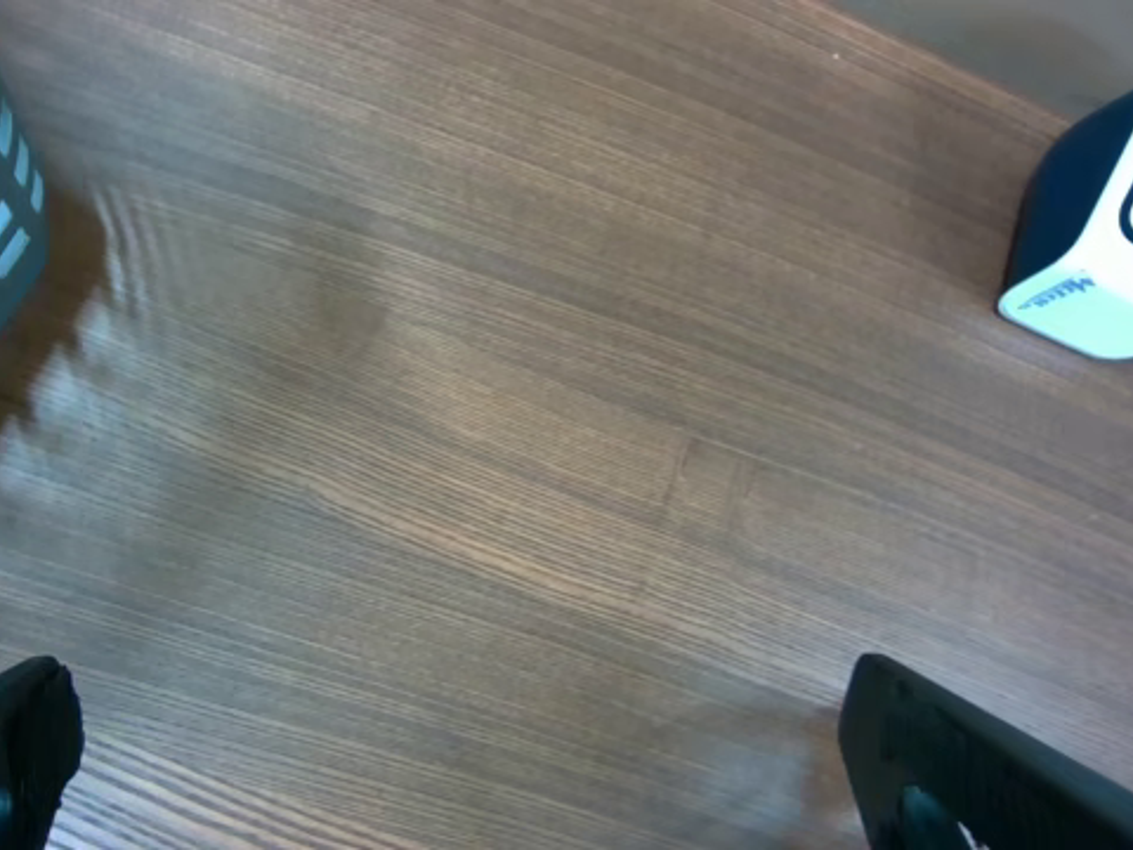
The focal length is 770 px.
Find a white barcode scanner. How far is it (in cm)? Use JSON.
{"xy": [1112, 251], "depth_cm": 37.0}
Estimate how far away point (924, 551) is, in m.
0.39
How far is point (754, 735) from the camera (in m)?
0.36
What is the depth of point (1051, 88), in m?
0.46
